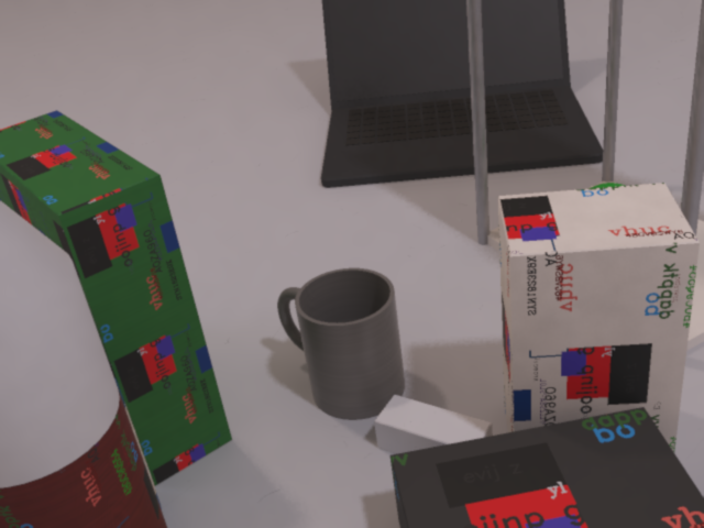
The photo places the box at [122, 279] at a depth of 50.0 cm.
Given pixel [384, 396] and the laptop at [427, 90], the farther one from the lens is the laptop at [427, 90].
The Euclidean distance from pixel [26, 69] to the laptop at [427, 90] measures 78.6 cm.
